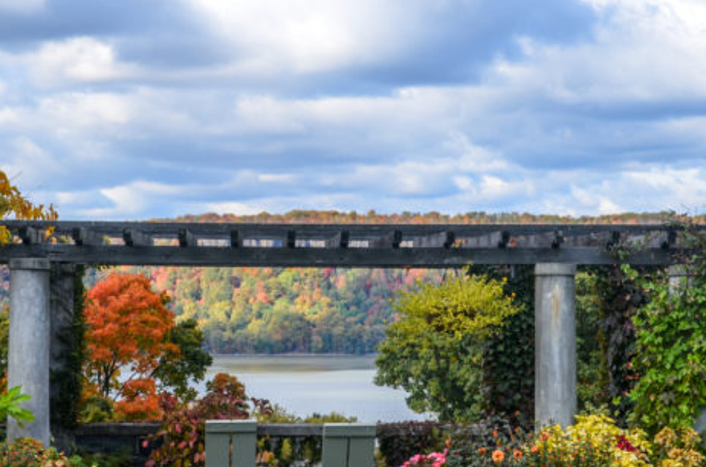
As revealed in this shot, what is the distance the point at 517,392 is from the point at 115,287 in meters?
8.17

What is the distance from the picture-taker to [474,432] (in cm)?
1029

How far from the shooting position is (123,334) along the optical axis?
18.1 metres

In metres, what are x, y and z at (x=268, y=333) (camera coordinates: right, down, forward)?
(-1.86, 2.19, 25.01)

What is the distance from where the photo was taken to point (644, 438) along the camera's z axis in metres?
9.09

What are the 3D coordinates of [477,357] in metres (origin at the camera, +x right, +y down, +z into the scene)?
(2.07, 2.08, 19.31)

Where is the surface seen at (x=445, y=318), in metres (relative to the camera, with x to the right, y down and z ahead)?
(1.26, 1.16, 15.79)

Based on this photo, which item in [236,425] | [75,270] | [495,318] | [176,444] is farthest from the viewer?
[495,318]

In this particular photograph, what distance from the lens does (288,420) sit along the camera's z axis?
39.9ft

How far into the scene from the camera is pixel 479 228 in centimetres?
936

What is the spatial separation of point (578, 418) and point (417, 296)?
6.77m

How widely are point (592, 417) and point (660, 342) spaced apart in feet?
3.02

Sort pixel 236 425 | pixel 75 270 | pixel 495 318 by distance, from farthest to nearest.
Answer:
1. pixel 495 318
2. pixel 75 270
3. pixel 236 425

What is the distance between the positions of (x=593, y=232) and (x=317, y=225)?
7.75ft

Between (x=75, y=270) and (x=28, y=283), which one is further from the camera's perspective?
(x=75, y=270)

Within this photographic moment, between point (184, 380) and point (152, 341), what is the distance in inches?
43.9

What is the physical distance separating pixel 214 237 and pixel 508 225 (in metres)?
2.36

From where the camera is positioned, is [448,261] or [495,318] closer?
[448,261]

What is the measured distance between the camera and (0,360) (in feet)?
58.3

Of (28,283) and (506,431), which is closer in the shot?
(28,283)

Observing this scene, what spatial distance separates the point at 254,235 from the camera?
30.1 ft

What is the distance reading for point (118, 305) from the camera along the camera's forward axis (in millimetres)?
18009

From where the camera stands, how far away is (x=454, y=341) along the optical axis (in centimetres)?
1809
